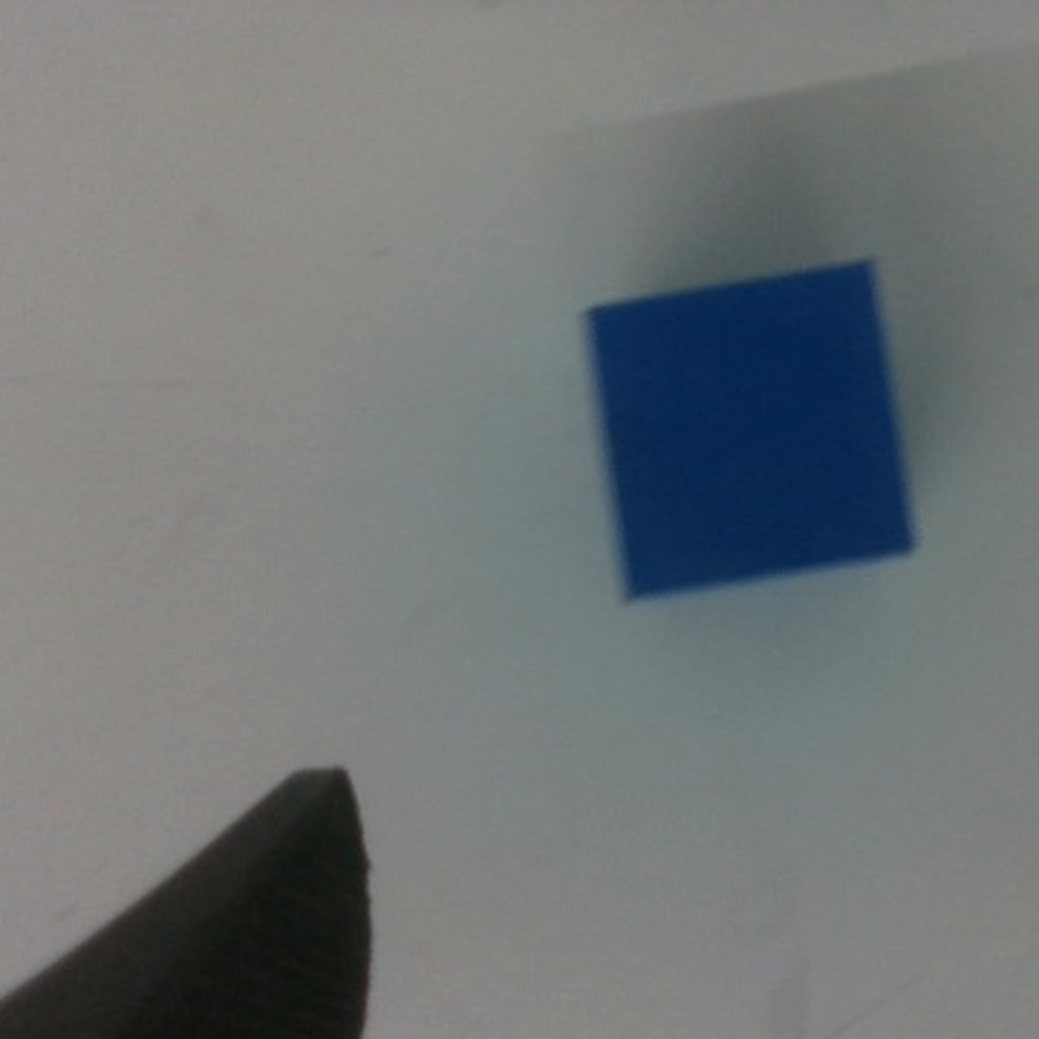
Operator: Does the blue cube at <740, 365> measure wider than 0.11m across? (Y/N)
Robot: N
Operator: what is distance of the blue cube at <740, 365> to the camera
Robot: around 202mm
